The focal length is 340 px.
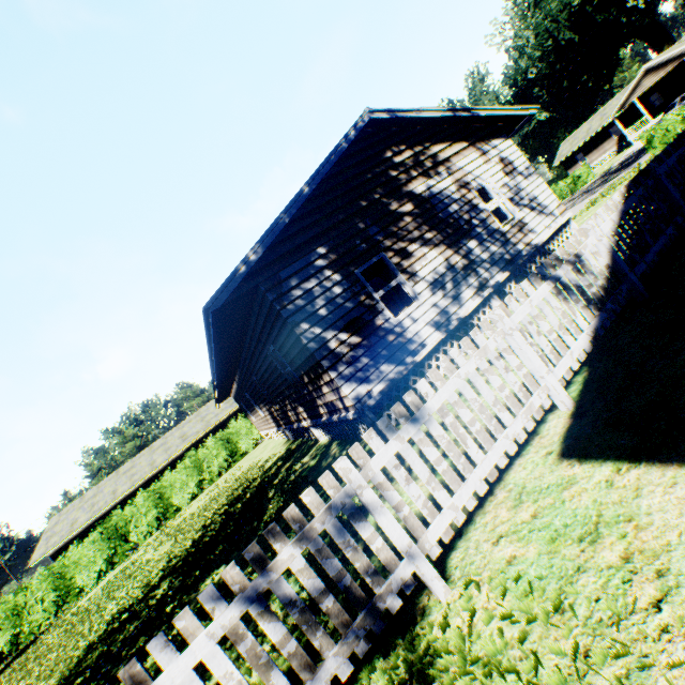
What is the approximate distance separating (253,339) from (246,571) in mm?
6001

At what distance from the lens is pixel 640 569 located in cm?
209

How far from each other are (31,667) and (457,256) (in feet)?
67.3

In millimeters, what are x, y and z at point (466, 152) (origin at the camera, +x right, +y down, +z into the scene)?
(3829, -5885, 10609)

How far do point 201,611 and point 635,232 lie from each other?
979 centimetres

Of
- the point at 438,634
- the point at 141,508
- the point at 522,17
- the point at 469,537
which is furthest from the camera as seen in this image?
the point at 522,17

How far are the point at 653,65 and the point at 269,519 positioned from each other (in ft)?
196

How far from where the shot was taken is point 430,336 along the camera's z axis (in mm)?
8375

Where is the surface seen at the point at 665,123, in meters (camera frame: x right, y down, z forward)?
(20.54, -13.93, 21.80)

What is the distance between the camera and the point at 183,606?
277 inches

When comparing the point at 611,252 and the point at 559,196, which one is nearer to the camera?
the point at 611,252

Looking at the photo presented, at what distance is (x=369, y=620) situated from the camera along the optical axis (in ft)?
8.89

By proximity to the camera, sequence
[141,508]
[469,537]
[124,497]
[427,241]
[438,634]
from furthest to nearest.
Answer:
[124,497] → [141,508] → [427,241] → [469,537] → [438,634]

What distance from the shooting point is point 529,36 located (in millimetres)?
61406

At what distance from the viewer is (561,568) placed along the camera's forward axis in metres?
2.44

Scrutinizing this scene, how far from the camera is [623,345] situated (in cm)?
427

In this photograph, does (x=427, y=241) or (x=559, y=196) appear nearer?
(x=427, y=241)

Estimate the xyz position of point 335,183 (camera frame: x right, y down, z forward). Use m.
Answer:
(-0.18, -4.02, 8.66)

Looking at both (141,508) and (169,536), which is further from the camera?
(141,508)

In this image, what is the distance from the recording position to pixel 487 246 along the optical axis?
32.3 feet

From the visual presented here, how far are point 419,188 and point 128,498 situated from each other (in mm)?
29342

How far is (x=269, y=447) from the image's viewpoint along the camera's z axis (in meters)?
20.2

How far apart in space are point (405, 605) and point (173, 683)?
1.91 metres
